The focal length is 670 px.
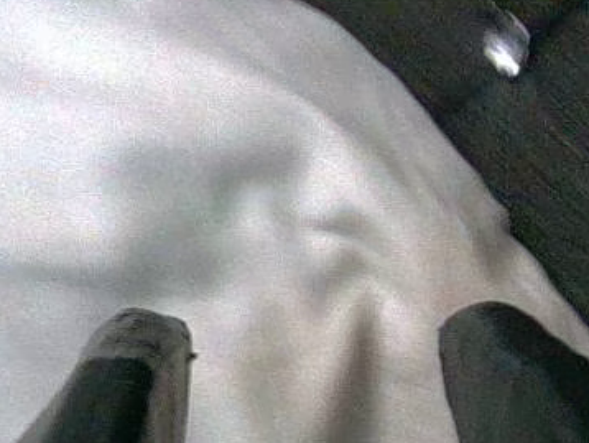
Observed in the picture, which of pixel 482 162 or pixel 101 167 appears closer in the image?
pixel 101 167

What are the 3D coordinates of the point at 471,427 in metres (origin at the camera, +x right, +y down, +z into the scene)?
(0.025, 0.028, 0.091)

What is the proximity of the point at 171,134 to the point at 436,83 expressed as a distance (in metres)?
0.162

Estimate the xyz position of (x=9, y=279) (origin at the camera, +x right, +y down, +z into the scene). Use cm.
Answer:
(-5.4, 1.1, 12.4)

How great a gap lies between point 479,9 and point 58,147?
0.564 ft

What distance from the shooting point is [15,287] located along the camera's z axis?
125 mm

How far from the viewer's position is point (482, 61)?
252mm

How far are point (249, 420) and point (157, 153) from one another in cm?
5.8

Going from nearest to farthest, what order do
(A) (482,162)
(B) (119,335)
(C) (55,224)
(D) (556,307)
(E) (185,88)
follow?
(B) (119,335)
(C) (55,224)
(E) (185,88)
(D) (556,307)
(A) (482,162)

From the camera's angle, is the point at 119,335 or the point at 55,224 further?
the point at 55,224

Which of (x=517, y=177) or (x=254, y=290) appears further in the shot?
(x=517, y=177)

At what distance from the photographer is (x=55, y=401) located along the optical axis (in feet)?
0.228

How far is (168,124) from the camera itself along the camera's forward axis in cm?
14.6

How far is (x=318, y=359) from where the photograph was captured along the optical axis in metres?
0.142

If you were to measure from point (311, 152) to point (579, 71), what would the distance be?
0.331 feet

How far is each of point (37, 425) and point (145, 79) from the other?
0.102 metres

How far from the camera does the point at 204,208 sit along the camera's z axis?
0.473 feet

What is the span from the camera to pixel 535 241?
0.236 meters

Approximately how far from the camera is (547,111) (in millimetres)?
228

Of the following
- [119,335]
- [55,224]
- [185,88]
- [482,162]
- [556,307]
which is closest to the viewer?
[119,335]

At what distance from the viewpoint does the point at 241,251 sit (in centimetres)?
14.9

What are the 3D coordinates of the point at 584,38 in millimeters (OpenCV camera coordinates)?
(89, -56, 213)

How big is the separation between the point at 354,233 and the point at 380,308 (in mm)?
21
